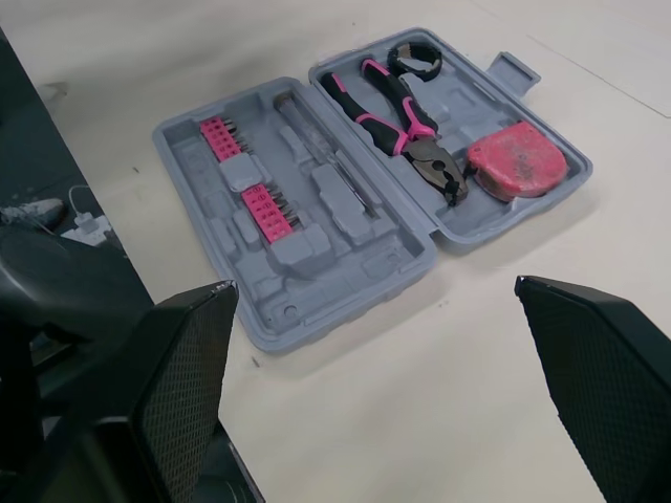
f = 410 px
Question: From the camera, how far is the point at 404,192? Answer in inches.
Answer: around 10.9 inches

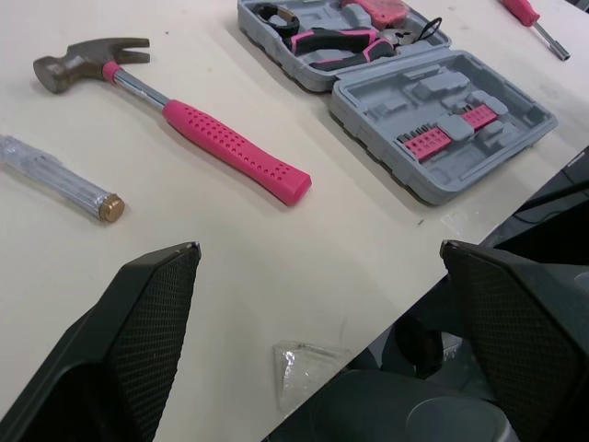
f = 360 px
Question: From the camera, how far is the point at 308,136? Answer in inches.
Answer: around 10.0 inches

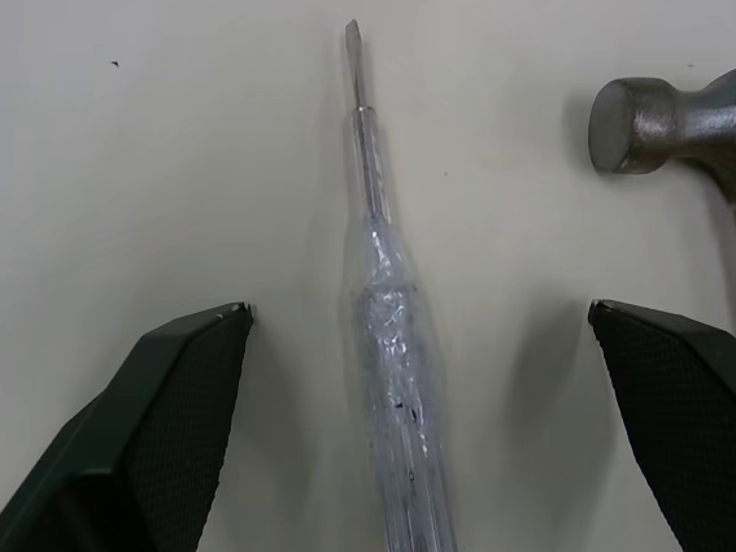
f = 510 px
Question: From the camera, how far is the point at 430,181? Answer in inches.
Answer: around 4.4 inches

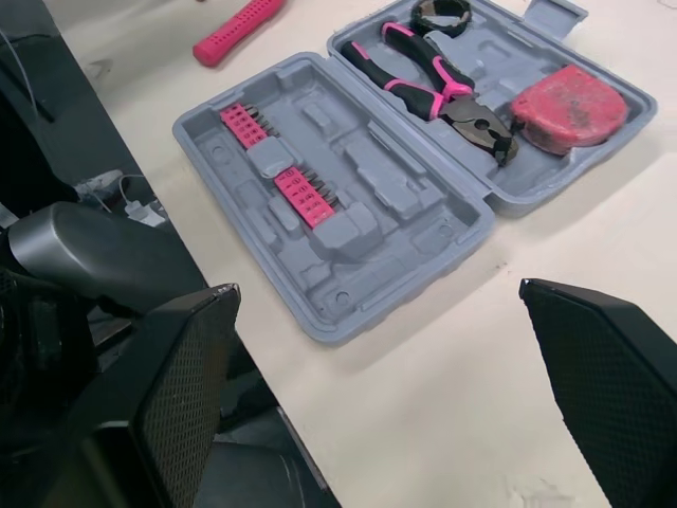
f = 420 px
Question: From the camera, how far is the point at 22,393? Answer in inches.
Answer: around 9.7 inches

